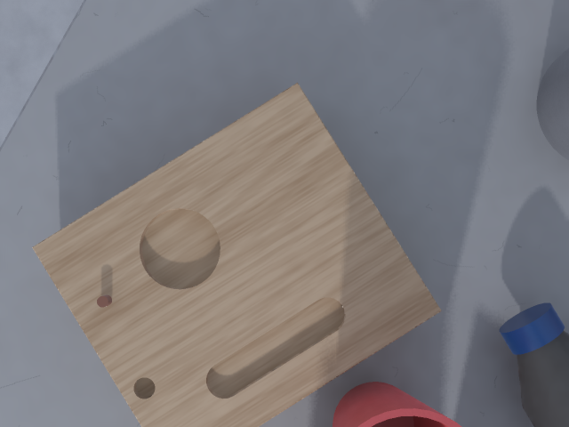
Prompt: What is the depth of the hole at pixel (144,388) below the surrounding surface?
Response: 0.006 m

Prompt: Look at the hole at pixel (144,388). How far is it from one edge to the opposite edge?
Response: 0.010 m

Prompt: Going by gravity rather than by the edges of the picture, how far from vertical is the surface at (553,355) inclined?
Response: 65°

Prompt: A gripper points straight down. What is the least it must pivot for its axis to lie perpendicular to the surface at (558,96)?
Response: 87°

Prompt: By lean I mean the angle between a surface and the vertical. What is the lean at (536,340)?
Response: 74°

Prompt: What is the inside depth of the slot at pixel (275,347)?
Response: 0.006 m

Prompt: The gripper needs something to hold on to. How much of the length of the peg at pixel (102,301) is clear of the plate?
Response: 0.008 m

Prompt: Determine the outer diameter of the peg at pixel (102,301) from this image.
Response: 0.005 m

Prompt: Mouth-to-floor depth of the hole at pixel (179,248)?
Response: 0.007 m

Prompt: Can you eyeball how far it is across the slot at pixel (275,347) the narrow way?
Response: 0.018 m

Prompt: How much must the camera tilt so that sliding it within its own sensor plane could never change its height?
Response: 2°

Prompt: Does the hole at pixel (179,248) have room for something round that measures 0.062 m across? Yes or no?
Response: no

